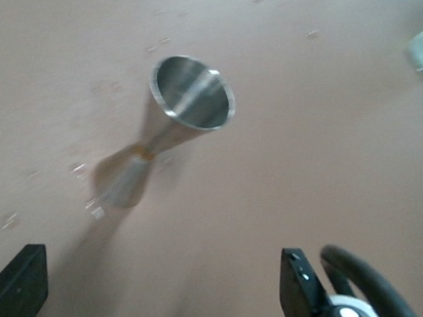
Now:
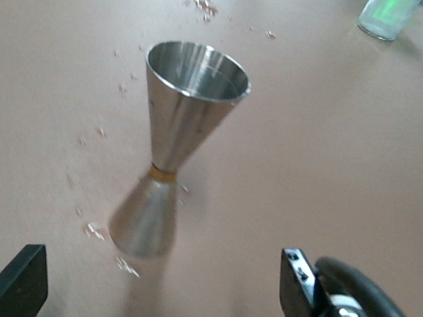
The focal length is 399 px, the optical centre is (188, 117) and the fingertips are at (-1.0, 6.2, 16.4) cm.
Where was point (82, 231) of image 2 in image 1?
[70, 168]
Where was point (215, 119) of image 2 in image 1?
[190, 138]
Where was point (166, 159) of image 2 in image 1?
[148, 145]
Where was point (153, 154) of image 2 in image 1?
[141, 135]
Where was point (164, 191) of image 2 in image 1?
[141, 165]
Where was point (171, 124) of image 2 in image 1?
[156, 126]
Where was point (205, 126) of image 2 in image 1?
[183, 137]
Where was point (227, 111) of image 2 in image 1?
[203, 133]
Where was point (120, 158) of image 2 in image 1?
[124, 114]
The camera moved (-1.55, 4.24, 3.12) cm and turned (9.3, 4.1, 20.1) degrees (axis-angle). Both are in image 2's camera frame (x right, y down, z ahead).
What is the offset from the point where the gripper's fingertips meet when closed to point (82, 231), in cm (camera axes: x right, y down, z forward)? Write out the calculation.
In image 1: (70, 168)
Lens distortion: small
With the camera's turn undone = (70, 168) rotated by (-9.3, -4.1, -20.1) degrees = (71, 282)
Disparity in y = 282 − 231 = 51 px
Pixels from centre = 282 − 117 = 165 px
Depth = (focal length × move down − pixels from centre × move ahead) / disparity = (399 × 4.24 − 165 × 3.12) / 51 = (1691.76 − 514.8) / 51 = 1176.96 / 51 = 23.1 cm
Right of the camera = (x − centre x) × depth / focal length = (82 − 188) × 23.1 / 399 = -6.1 cm
Down from the camera = (y − centre y) × depth / focal length = (231 − 117) × 23.1 / 399 = 6.6 cm
Offset = (right, down, depth) − fingertips = (-6.1, 6.6, 23.1) − (-1.0, 6.2, 16.4) = (-5.1, 0.4, 6.7) cm
Is that point where the fingertips would close? no
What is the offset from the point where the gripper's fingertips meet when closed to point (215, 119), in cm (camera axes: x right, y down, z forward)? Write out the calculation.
In image 1: (190, 138)
Lens distortion: small
With the camera's turn undone = (190, 138) rotated by (-9.3, -4.1, -20.1) degrees = (180, 206)
Disparity in y = 206 − 119 = 87 px
Pixels from centre = 206 − 117 = 89 px
Depth = (focal length × move down − pixels from centre × move ahead) / disparity = (399 × 4.24 − 89 × 3.12) / 87 = (1691.76 − 277.68) / 87 = 1414.08 / 87 = 16.3 cm
Right of the camera = (x − centre x) × depth / focal length = (215 − 188) × 16.3 / 399 = 1.1 cm
Down from the camera = (y − centre y) × depth / focal length = (119 − 117) × 16.3 / 399 = 0.1 cm
Offset = (right, down, depth) − fingertips = (1.1, 0.1, 16.3) − (-1.0, 6.2, 16.4) = (2.1, -6.1, -0.1) cm
Is that point where the fingertips would close? no
